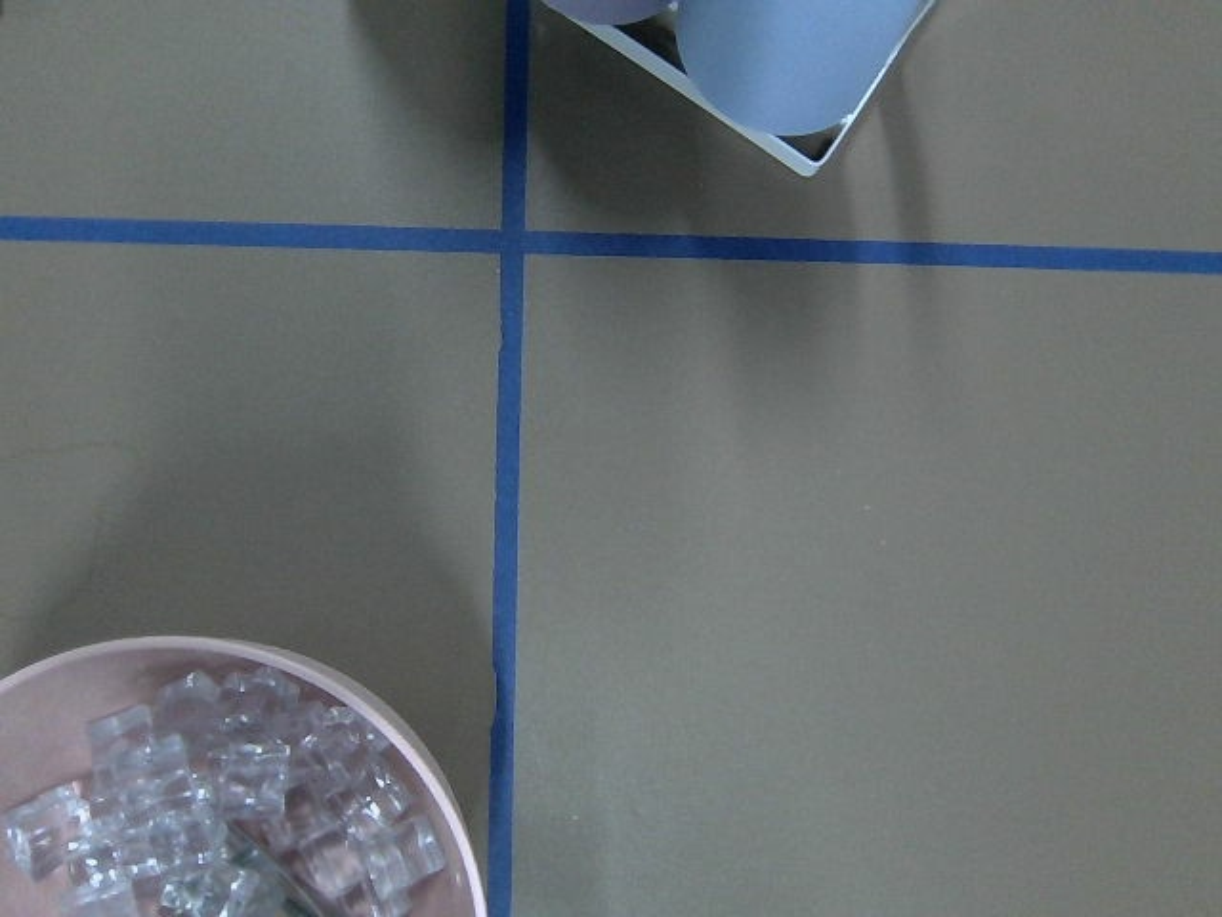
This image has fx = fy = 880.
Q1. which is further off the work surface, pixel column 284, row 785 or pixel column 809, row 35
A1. pixel column 809, row 35

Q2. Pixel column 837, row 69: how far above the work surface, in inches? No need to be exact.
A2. about 4 inches

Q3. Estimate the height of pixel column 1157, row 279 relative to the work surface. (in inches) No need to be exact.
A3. about 0 inches

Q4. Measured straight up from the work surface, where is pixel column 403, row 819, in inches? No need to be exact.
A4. about 1 inch

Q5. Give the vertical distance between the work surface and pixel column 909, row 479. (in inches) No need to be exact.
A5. about 0 inches

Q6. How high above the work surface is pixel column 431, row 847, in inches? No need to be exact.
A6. about 1 inch

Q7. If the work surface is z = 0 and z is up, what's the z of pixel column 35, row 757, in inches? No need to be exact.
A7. about 2 inches

